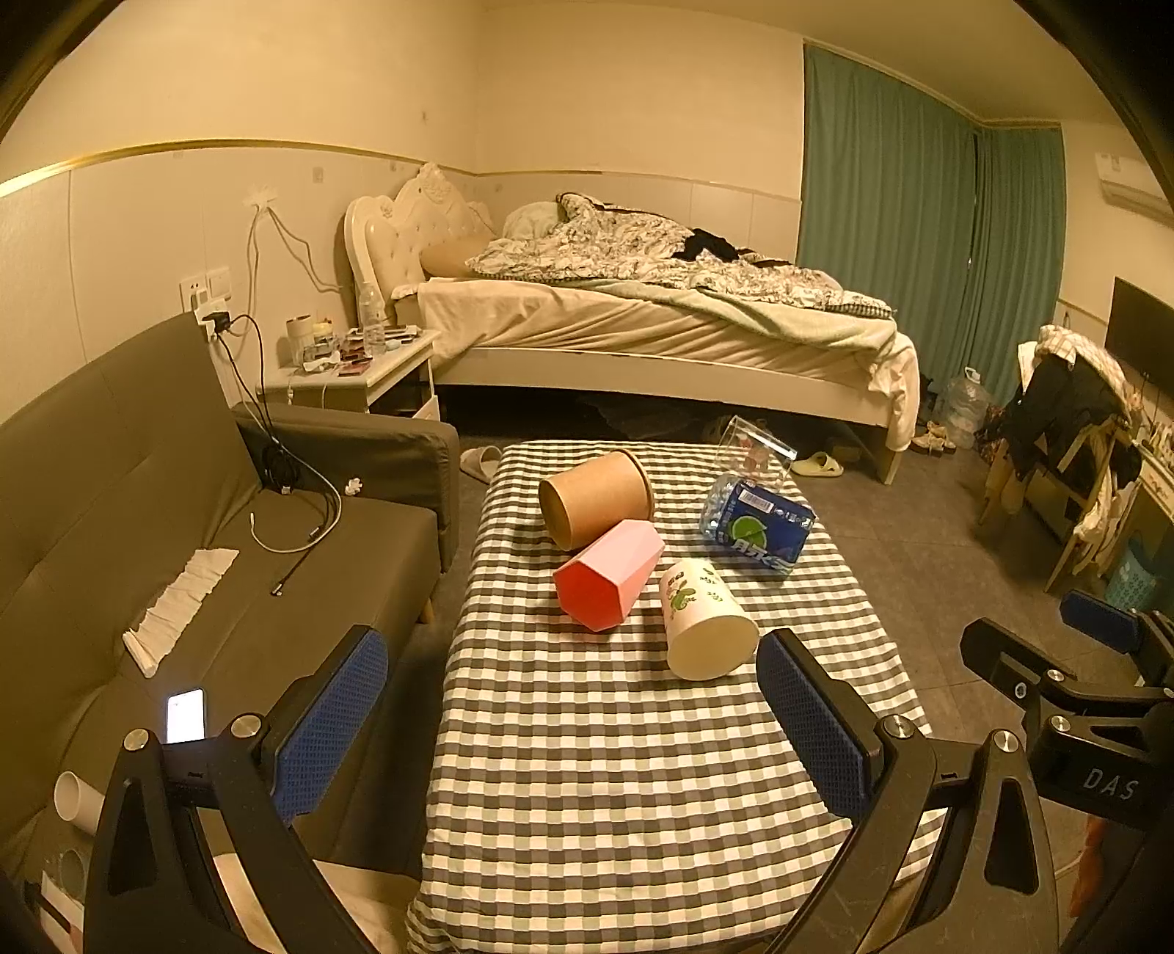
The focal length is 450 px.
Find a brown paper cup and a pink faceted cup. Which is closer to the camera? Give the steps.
Brown paper cup: pixel (593, 500), depth ~ 41.1 cm
Pink faceted cup: pixel (608, 574), depth ~ 33.8 cm
Depths: 33.8 < 41.1
Closer: pink faceted cup
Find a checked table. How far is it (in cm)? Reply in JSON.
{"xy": [623, 771], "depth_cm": 26.4}
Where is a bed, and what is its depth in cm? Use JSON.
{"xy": [660, 323], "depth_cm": 137.0}
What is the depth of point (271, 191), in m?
0.832
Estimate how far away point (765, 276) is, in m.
1.510
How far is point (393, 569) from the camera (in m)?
0.721
